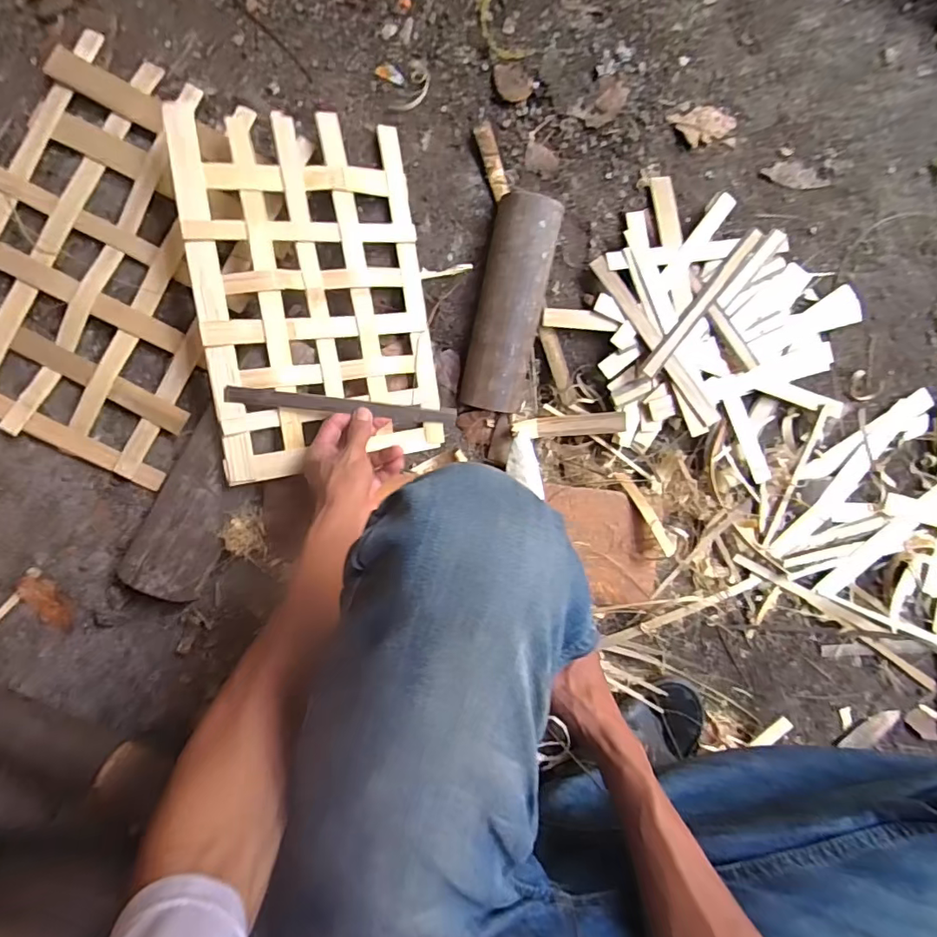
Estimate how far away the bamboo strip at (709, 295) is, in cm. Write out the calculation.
Opposite edges: (759, 231), (644, 376)
Physical span ≈ 21.3 cm
Span in pixels = √((759 - 644)² + (376 - 231)²) = 185 px
Focal length ≈ 520 px
Depth = focal length · physical span / span in pixels = 520 · 21.3 / 185 = 59.9 cm
